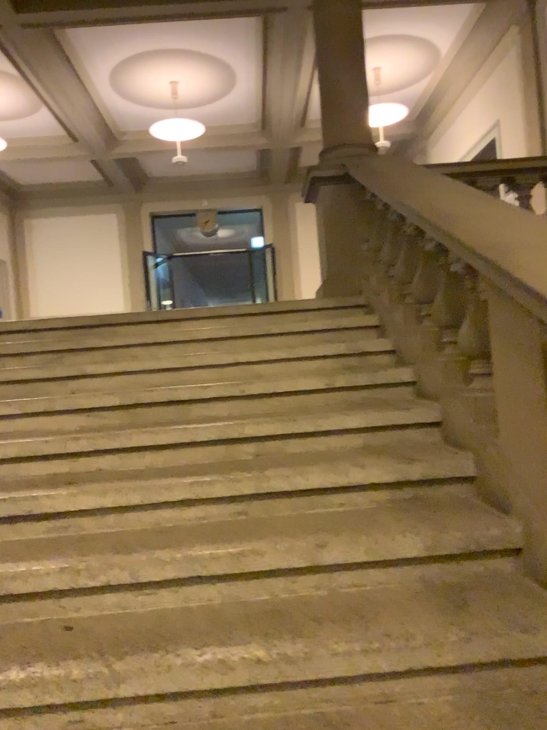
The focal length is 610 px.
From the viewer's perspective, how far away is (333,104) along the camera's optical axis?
14.0ft

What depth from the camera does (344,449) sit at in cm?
232

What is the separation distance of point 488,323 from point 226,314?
1.87 m

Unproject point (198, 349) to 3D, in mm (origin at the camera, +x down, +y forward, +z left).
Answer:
(-84, 3219, 398)

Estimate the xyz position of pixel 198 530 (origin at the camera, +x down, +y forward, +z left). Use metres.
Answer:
(0.51, 1.90, 0.23)

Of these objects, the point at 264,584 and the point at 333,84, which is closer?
the point at 264,584

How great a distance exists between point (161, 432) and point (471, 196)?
1611mm

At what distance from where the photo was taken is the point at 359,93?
14.3 feet

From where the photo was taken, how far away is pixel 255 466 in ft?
7.38

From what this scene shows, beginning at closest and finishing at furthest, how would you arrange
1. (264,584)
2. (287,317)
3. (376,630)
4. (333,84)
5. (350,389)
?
(376,630)
(264,584)
(350,389)
(287,317)
(333,84)

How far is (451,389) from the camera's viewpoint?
2.44m

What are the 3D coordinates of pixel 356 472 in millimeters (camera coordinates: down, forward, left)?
(382, 2169, -294)

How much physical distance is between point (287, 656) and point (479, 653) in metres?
0.44

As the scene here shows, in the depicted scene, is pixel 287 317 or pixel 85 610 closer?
pixel 85 610

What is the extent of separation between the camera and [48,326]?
151 inches

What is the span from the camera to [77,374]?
307 cm

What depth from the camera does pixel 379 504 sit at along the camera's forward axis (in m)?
2.03

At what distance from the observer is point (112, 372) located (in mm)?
3070

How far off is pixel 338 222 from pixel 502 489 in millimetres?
2559

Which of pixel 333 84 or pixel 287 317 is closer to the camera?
pixel 287 317

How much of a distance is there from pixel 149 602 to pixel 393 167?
8.49 feet

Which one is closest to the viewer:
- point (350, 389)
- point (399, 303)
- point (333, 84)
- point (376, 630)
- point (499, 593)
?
point (376, 630)

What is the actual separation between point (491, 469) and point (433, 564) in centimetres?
41
